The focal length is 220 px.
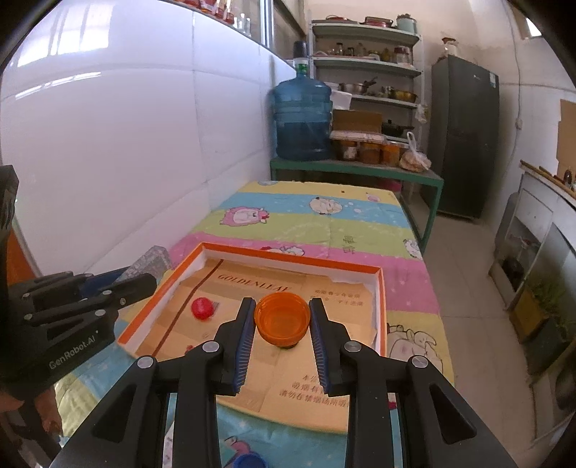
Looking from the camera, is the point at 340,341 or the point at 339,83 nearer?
the point at 340,341

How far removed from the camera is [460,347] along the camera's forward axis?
0.660 metres

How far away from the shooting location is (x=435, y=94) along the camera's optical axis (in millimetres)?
1254

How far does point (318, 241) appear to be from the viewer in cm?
42.3

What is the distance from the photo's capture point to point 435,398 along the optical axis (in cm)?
4.8

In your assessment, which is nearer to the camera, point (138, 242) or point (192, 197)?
point (138, 242)

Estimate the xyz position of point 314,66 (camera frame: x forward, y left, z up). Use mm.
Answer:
(1517, -273, 1640)

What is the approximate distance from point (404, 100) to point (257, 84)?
1440mm

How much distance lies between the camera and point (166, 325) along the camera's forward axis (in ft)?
0.850

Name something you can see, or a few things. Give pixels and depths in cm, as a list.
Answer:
- orange plastic cap [283,319]: 11.9 cm
- red round cap [202,309]: 26.7 cm

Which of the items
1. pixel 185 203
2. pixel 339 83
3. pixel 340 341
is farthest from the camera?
pixel 339 83

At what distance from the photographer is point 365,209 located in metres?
0.540

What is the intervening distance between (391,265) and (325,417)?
0.274 meters

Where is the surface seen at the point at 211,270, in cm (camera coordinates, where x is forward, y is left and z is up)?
(35.6, 12.0, -4.0)

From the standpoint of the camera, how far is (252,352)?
0.233 meters

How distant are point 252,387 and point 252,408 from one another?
0.024 metres

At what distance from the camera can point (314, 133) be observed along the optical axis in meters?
0.909

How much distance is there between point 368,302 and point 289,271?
0.129 metres
